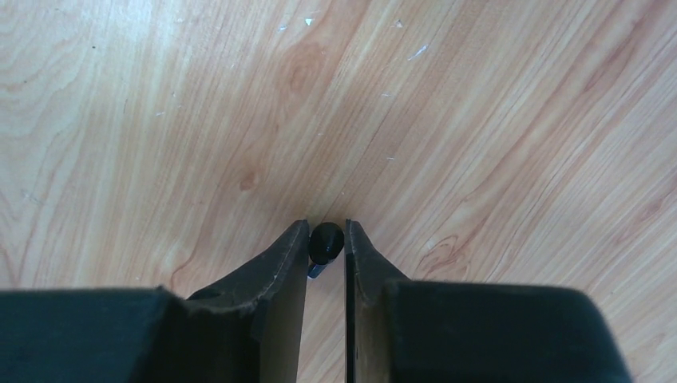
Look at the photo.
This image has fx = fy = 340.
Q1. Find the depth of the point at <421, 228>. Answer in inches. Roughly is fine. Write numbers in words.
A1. Six inches.

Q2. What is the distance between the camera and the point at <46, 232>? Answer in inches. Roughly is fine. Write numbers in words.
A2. Six inches.

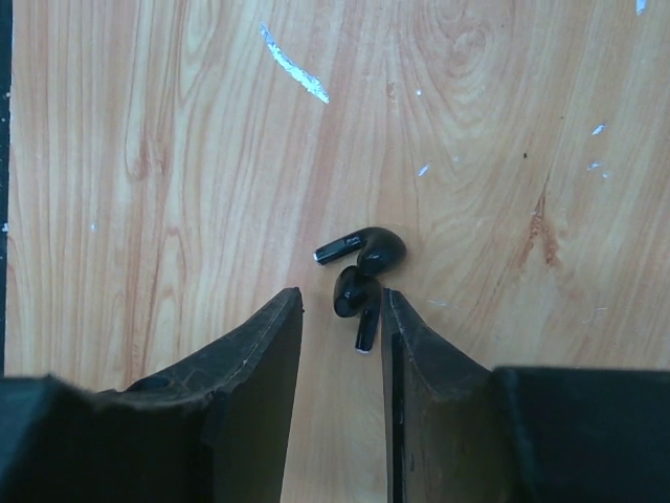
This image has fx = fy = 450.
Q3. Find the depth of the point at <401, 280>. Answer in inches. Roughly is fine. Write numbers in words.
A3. Six inches.

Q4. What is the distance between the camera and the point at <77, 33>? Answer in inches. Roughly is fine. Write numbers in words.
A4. Seven inches.

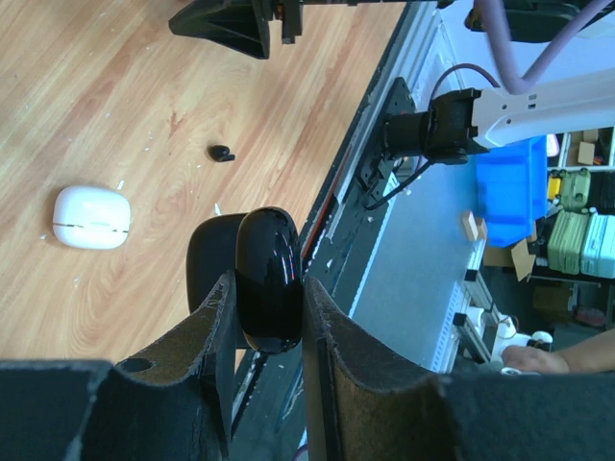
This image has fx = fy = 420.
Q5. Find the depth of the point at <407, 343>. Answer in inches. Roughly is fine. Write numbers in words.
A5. Thirty inches.

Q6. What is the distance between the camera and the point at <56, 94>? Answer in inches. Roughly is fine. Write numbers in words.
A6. Eleven inches.

